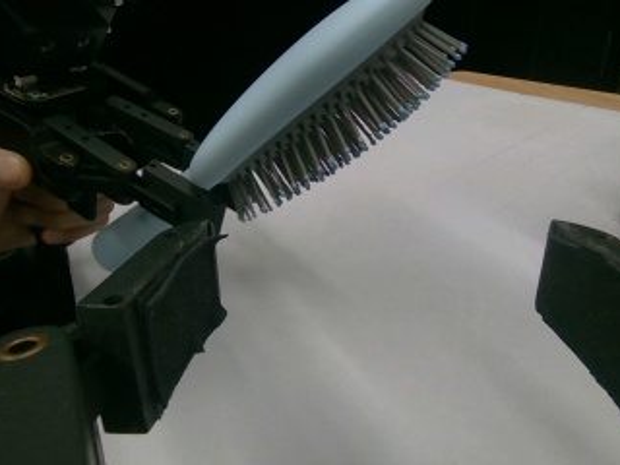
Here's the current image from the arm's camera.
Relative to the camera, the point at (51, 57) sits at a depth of 203 millimetres.
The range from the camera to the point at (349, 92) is 142 millimetres.
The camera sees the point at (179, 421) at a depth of 207 millimetres.
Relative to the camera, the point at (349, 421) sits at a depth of 189 millimetres.
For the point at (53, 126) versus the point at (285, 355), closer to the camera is the point at (53, 126).
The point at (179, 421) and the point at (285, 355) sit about 59 millimetres from each other.
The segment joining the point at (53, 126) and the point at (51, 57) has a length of 38 millimetres.
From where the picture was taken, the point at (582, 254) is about 82 millimetres away.
